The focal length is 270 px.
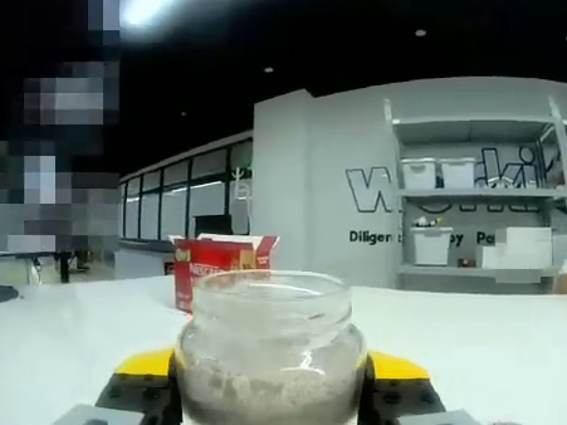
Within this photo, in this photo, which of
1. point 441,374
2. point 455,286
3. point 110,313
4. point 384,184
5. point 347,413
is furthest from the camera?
point 384,184

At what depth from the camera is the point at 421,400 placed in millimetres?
59

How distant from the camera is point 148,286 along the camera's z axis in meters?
0.79

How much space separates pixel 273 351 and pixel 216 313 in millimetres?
22

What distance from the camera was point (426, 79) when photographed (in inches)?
87.92

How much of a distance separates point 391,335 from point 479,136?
2222mm

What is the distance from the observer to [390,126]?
1.85 meters

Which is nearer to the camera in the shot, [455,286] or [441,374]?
[441,374]

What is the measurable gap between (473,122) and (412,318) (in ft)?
6.05

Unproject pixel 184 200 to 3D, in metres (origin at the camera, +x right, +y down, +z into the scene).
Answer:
(-1.831, -0.236, 4.672)

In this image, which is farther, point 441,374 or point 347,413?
point 441,374

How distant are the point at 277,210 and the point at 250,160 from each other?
57.71 inches

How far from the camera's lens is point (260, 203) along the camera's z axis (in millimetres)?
2945

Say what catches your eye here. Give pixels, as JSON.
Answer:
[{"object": "clear glass cup", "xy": [269, 389]}]

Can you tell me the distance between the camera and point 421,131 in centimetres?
192.7

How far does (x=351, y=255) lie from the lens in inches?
102.84

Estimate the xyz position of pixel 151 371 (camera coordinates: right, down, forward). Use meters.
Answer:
(-0.049, 0.059, 0.077)

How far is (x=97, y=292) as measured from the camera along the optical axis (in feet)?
2.05
